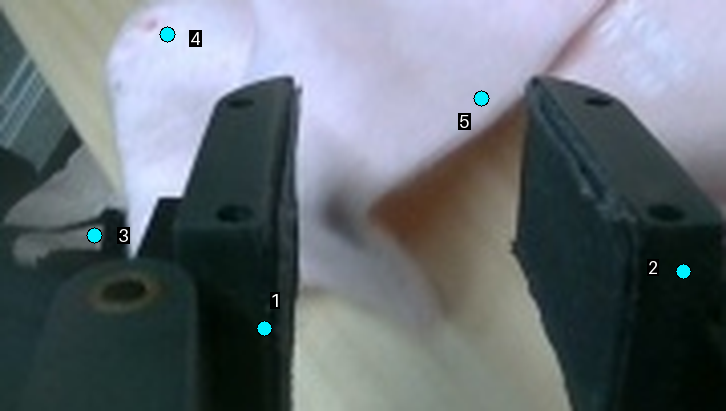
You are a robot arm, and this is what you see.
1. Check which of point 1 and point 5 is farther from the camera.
Point 5
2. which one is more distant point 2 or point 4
Point 4
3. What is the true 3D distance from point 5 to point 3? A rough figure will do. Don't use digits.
Twenty-three centimetres
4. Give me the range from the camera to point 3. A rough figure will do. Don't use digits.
Thirty-two centimetres
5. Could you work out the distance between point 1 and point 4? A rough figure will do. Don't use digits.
Twelve centimetres
